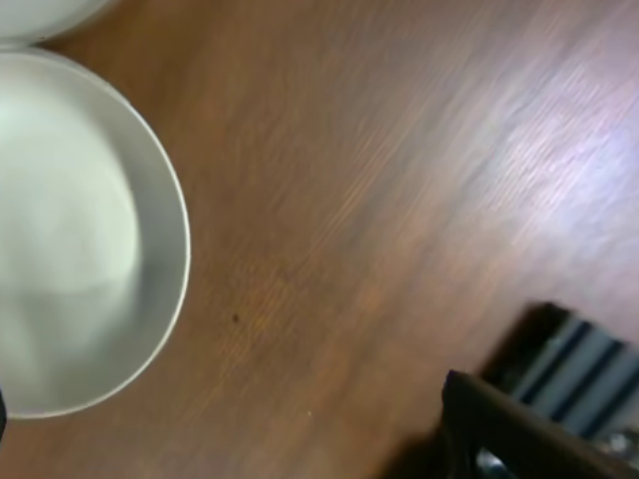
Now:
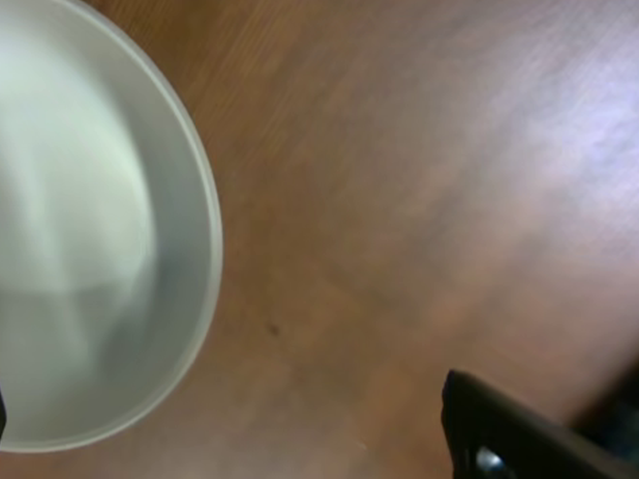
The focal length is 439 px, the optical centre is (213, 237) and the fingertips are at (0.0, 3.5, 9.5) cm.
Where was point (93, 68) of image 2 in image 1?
[92, 116]
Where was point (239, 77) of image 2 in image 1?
[204, 123]
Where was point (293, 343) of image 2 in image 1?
[250, 328]
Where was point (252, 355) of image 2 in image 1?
[218, 339]
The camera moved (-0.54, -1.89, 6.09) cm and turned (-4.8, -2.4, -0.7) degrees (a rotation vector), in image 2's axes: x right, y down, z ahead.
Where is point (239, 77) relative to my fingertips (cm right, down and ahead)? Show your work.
Match in image 1: (204, 123)
Lens distortion: small
Without the rotation = (204, 123) rotated by (4.8, 2.4, 0.7) degrees = (224, 83)
Disparity in x = 224 - 239 = -15 px
Pixels from centre = 224 - 213 = 11 px
Depth = (focal length × move right - pixels from centre × move ahead) / disparity = (439 × (-0.54) - 11 × 6.09) / (-15) = (-237.06 - 66.99) / (-15) = -304.05 / (-15) = 20.3 cm
Right of the camera = (x - centre x) × depth / focal length = (239 - 213) × 20.3 / 439 = 1.2 cm
Down from the camera = (y - centre y) × depth / focal length = (77 - 237) × 20.3 / 439 = -7.4 cm
From the fingertips = (right, down, depth) - fingertips = (1.2, -7.4, 20.3) - (0.0, 3.5, 9.5) = (1.2, -10.9, 10.8) cm
Between the fingers? no
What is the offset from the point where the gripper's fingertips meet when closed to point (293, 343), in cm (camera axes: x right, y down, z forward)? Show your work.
Match in image 1: (250, 328)
Lens distortion: small
Without the rotation = (250, 328) rotated by (4.8, 2.4, 0.7) degrees = (267, 291)
Disparity in y = 291 - 343 = -52 px
Pixels from centre = 291 - 237 = 54 px
Depth = (focal length × move down - pixels from centre × move ahead) / disparity = (439 × (-1.89) - 54 × 6.09) / (-52) = (-829.71 - 328.86) / (-52) = -1158.57 / (-52) = 22.3 cm
Right of the camera = (x - centre x) × depth / focal length = (293 - 213) × 22.3 / 439 = 4.1 cm
Down from the camera = (y - centre y) × depth / focal length = (343 - 237) × 22.3 / 439 = 5.4 cm
From the fingertips = (right, down, depth) - fingertips = (4.1, 5.4, 22.3) - (0.0, 3.5, 9.5) = (4.1, 1.9, 12.8) cm
Between the fingers? no
